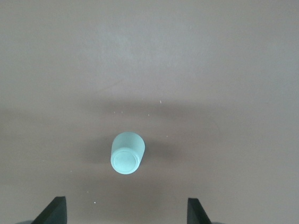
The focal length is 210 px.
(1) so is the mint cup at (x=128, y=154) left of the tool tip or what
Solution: Yep
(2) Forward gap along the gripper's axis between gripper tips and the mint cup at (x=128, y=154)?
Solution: 230 millimetres
